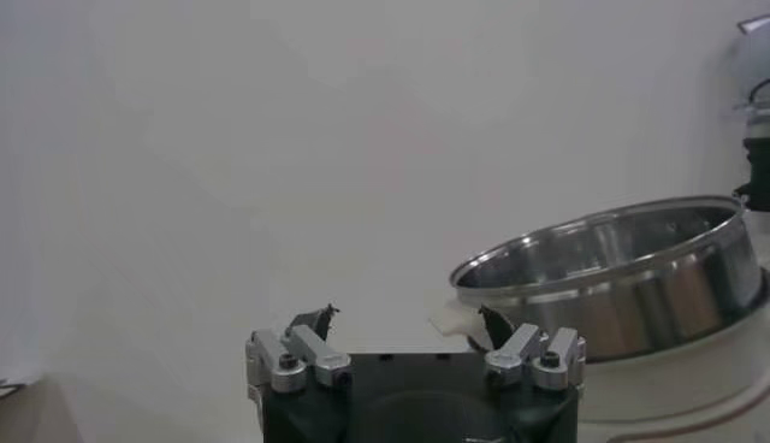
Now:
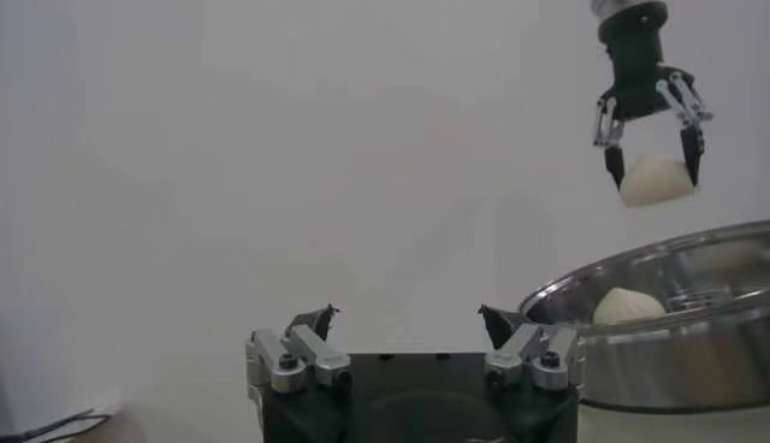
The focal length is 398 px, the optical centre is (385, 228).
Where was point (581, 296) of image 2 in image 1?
[511, 266]
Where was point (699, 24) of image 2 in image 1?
[631, 19]
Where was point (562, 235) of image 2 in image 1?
[499, 210]
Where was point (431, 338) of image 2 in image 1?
[371, 307]
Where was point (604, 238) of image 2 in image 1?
[536, 215]
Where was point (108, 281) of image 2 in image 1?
[24, 243]
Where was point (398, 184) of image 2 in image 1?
[344, 154]
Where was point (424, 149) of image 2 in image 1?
[370, 120]
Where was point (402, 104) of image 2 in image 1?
[350, 72]
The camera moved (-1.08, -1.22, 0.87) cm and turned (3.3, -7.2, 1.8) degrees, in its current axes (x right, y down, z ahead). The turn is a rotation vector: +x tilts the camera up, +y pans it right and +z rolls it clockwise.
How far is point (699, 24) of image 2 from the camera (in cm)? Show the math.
Same point in image 1: (631, 19)
Lens distortion: small
Without the rotation = (631, 19) rotated by (-3.3, 7.2, -1.8) degrees = (690, 22)
Shift in x = 690 − 699 = -9 px, too small to triangulate
Depth by eye ≈ 82.1 cm
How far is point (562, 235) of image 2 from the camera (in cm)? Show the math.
Same point in image 1: (499, 210)
Lens distortion: small
Without the rotation = (499, 210) rotated by (-3.3, 7.2, -1.8) degrees = (555, 228)
Shift in x = 555 − 562 = -7 px, too small to triangulate
Depth by eye ≈ 73.5 cm
